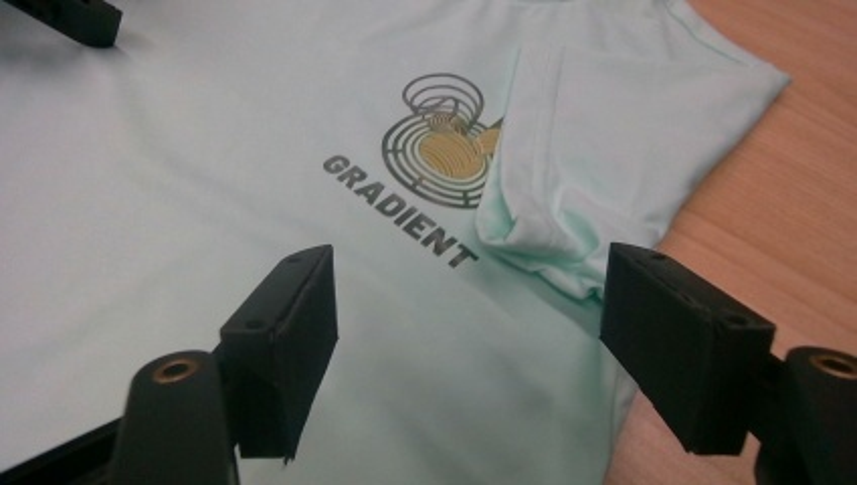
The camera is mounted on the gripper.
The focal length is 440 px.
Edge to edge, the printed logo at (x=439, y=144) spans 4 cm.
